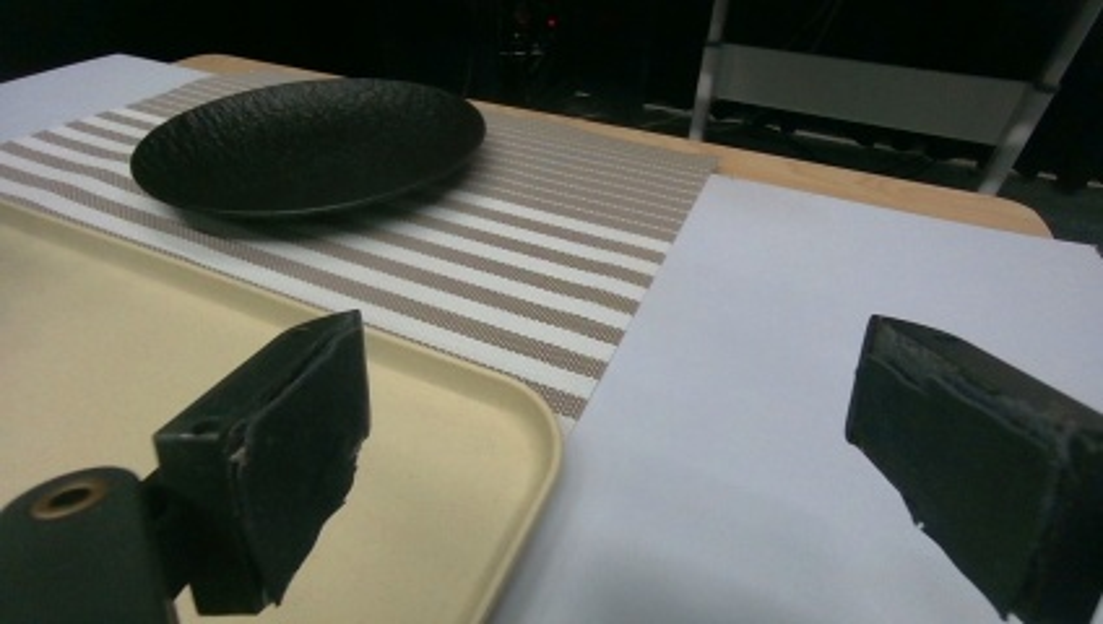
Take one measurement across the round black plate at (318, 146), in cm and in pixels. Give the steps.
Actual size ≈ 20.2 cm
Edges: (131, 169), (482, 125)
Size in the image = √((482 − 131)² + (169 − 125)²) = 354 px
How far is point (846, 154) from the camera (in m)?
1.84
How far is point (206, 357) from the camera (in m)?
0.23
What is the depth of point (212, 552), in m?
0.06
